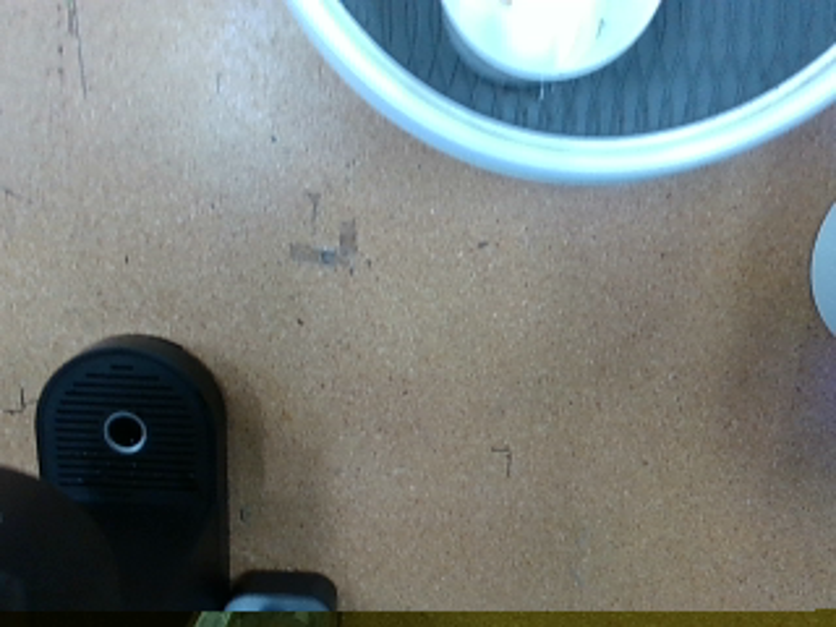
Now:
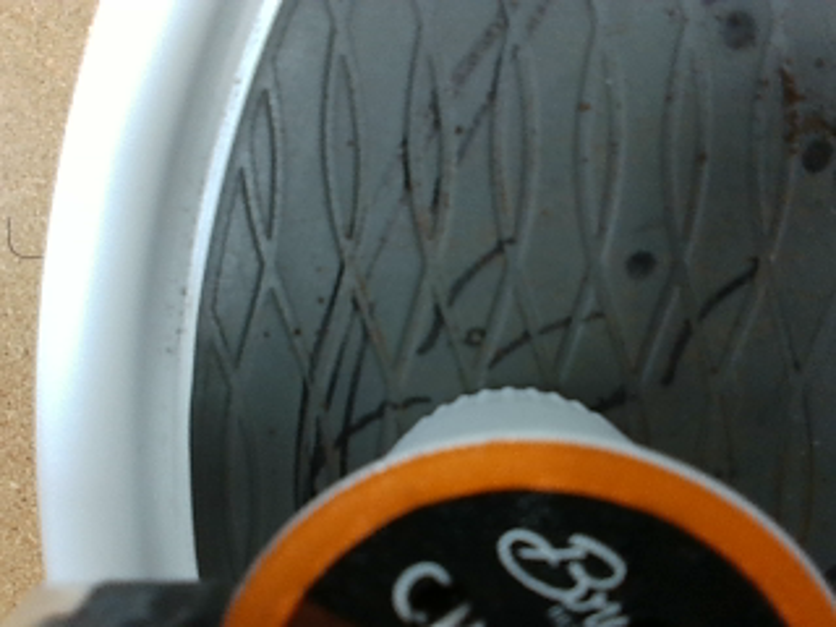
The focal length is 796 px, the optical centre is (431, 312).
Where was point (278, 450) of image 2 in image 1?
out of view
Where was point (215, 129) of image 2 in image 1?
out of view
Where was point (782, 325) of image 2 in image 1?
out of view
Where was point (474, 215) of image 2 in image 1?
out of view
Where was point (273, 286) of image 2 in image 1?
out of view
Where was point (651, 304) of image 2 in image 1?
out of view
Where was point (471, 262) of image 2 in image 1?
out of view
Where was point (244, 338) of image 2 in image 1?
out of view
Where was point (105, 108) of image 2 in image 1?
out of view
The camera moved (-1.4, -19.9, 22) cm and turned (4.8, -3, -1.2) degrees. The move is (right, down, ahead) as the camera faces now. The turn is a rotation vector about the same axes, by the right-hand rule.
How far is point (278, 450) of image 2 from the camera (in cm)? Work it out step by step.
Same point in image 1: out of view, so can't triangulate
Depth by eye ≈ 10.2 cm
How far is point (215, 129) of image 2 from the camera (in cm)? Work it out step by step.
Same point in image 1: out of view, so can't triangulate
Depth by eye ≈ 9.3 cm
